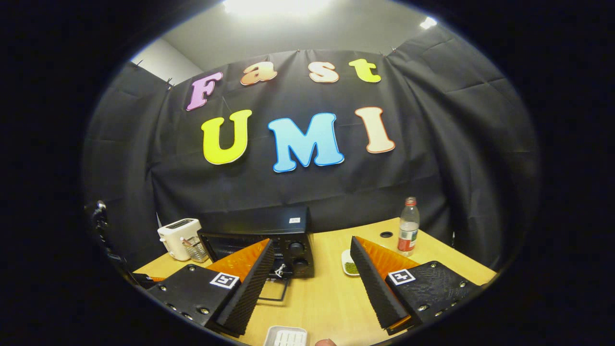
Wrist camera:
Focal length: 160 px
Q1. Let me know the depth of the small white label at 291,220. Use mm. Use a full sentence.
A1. The small white label at 291,220 has a depth from the camera of 408 mm.

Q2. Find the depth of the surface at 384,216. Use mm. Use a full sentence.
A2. The picture puts the surface at 384,216 at a depth of 677 mm.

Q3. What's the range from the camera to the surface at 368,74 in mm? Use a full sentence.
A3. Seen from the camera, the surface at 368,74 lies at a depth of 691 mm.

